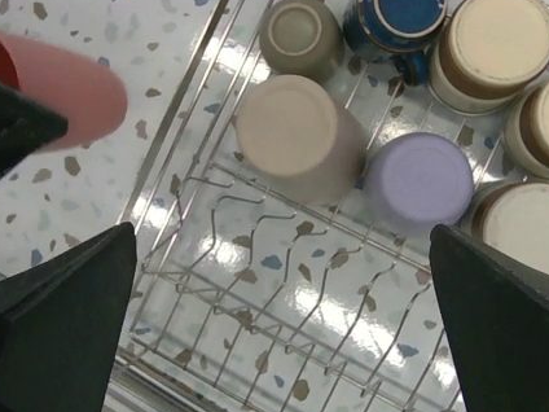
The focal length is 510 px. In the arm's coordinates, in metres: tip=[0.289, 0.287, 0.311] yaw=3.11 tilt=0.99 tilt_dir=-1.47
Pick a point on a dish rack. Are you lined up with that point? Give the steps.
Dish rack: at (289, 312)
Going straight down, the gripper lands at: (350, 230)
Gap right in the picture ~ -0.055 m
Gap up in the picture ~ -0.073 m
Picture right, in the arm's axes = (cos(yaw), sin(yaw)) = (cos(3.11), sin(3.11)) = (-1.000, 0.032)
Picture up, in the arm's axes = (-sin(yaw), cos(yaw)) = (-0.032, -1.000)
Move = gap right * picture right + gap up * picture up = -0.055 * (-1.000, 0.032) + (-0.073) * (-0.032, -1.000) = (0.057, 0.071) m
Target = tip + move = (0.289, 0.287) + (0.057, 0.071) = (0.346, 0.358) m
Distance to move = sqrt(0.057**2 + 0.071**2) = 0.091 m
Lined up (within 0.02 m)? 0.091 >= 0.02, so no
